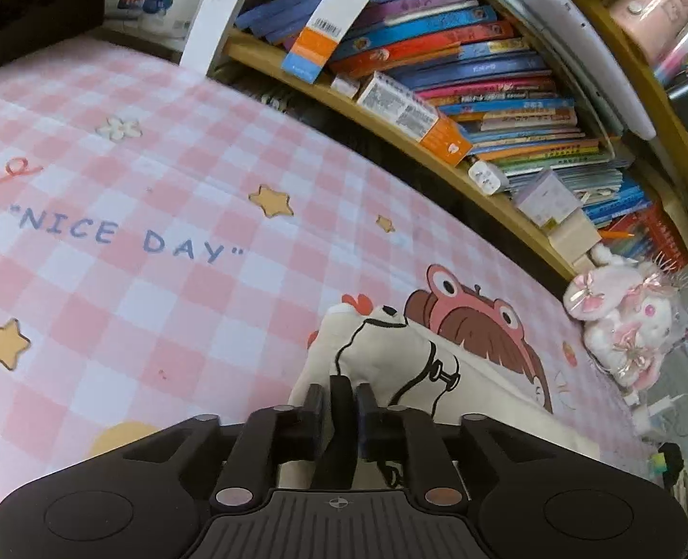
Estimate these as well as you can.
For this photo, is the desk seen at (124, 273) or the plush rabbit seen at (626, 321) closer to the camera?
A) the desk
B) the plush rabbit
A

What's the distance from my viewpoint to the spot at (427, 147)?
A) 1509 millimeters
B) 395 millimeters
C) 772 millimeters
B

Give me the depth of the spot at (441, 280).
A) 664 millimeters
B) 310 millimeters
B

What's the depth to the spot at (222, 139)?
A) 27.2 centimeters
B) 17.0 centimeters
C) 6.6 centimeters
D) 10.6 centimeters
A

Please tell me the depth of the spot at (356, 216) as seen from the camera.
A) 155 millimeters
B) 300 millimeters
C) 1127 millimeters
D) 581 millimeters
B

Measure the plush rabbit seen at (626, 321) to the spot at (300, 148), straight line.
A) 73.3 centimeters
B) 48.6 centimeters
B

